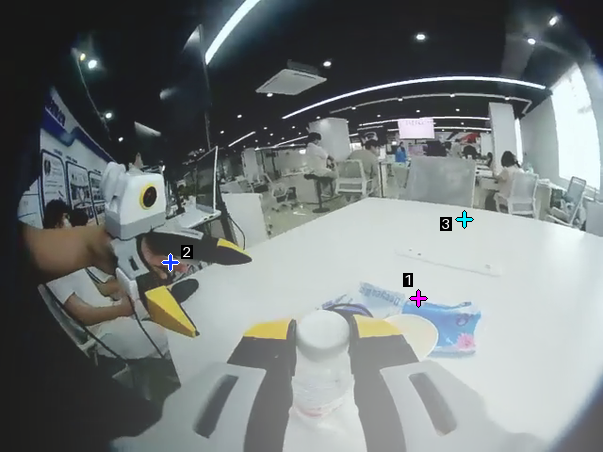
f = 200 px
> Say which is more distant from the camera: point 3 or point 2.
point 3
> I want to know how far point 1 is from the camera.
~35 centimetres
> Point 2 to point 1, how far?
~44 centimetres
